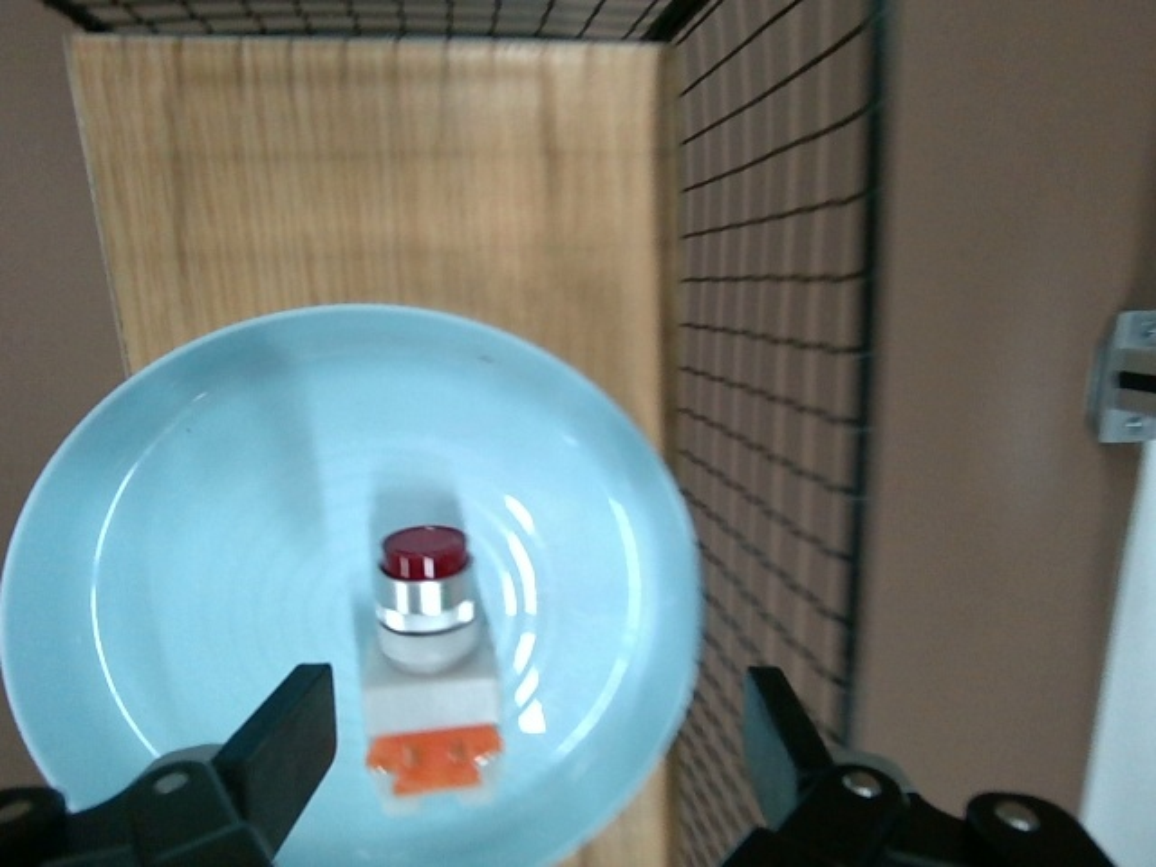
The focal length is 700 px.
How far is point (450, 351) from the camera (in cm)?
18.6
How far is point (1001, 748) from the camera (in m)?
0.476
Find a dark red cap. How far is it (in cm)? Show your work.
Pixel: (416, 551)
Edges: (383, 552), (466, 552)
Size in pixels = 466 - 383 = 83 px
True size ≈ 2.2 cm
Distance = focal length · true size / size in pixels = 700 · 2.2 / 83 = 18.6 cm
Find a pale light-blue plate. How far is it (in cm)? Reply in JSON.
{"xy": [194, 550], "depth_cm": 19.3}
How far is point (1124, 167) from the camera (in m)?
0.394
